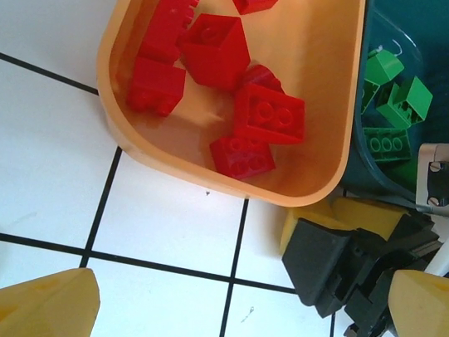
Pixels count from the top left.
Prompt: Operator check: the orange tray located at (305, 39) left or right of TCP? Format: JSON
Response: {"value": "right"}

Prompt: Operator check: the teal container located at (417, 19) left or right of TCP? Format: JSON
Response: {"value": "right"}

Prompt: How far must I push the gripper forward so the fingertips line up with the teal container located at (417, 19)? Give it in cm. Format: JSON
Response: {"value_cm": 31.1}

